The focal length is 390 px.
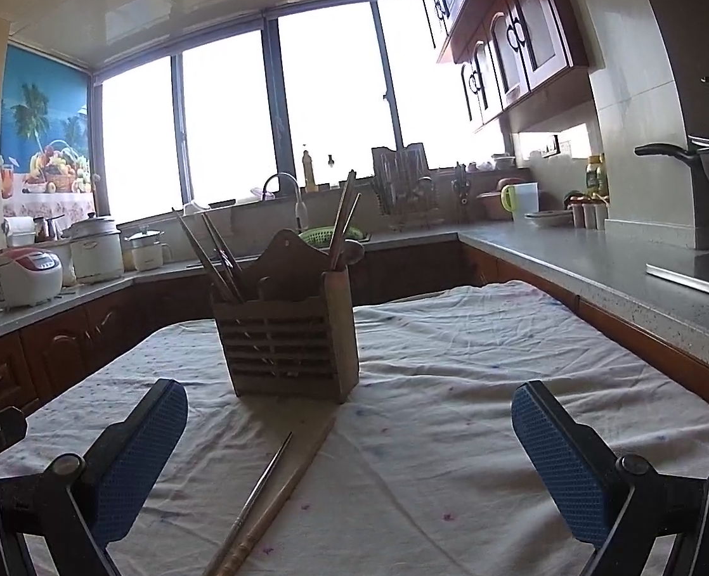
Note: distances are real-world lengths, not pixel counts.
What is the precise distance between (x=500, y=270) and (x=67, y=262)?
78.28 inches

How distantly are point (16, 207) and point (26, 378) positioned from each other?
115.6 cm

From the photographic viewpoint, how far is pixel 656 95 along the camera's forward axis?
553mm

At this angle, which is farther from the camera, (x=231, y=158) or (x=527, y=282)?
(x=231, y=158)

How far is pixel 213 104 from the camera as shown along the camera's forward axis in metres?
2.113

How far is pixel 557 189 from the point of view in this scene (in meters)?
1.595

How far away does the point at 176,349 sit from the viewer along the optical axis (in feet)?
2.111

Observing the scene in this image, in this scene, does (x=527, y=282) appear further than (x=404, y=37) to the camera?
No

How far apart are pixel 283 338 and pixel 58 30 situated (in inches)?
95.15

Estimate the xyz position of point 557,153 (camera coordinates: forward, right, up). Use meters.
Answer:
(1.520, 0.924, 0.598)

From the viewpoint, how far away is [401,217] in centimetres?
182.3

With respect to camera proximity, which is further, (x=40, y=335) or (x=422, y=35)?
(x=422, y=35)

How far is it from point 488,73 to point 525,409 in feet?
5.663

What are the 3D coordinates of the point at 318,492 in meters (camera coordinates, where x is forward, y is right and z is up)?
(0.261, -0.026, -0.152)

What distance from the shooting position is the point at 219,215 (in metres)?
2.027

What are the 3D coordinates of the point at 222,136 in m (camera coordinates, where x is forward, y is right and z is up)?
(2.152, -0.804, 0.915)

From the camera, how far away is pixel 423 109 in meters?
2.054

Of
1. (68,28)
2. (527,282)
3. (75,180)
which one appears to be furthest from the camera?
(75,180)

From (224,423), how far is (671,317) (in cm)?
48.3

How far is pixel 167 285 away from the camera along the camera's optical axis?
61.35 inches

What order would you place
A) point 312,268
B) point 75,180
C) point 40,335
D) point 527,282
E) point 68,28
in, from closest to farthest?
point 312,268
point 527,282
point 40,335
point 68,28
point 75,180

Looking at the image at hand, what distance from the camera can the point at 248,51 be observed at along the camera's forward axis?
203.2cm

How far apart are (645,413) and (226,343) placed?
17.34 inches
